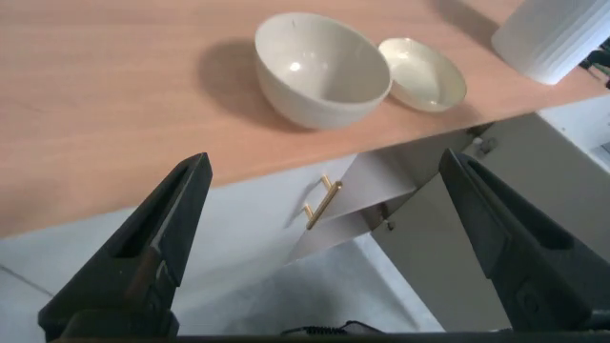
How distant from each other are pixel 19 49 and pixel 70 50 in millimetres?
34

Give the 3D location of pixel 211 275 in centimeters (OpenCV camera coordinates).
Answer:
(-16.9, 18.5, 56.9)

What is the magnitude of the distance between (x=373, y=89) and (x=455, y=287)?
687mm

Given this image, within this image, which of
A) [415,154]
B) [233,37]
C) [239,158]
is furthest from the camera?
[415,154]

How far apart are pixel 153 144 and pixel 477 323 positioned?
866mm

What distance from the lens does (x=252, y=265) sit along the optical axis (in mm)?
642

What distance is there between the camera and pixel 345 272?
3.386ft

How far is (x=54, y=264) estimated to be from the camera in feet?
0.840

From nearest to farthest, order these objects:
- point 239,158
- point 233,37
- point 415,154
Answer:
point 239,158
point 233,37
point 415,154

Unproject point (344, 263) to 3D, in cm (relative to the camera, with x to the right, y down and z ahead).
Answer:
(13.9, 29.9, 104.9)

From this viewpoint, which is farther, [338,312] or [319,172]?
[338,312]

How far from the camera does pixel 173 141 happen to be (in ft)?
0.804

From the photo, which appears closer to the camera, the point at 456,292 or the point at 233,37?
the point at 233,37

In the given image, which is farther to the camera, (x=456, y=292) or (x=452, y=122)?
(x=456, y=292)

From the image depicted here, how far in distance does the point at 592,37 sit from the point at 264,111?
0.548 m

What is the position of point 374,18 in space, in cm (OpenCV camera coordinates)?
(11.5, -25.4, 50.3)

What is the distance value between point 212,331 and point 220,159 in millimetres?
748

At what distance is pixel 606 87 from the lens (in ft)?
2.121

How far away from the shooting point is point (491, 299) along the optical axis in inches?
28.17

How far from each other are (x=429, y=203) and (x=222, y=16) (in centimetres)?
62.8

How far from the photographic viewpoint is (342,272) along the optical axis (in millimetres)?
1030

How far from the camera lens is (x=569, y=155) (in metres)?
0.504

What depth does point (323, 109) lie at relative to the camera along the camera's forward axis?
251mm
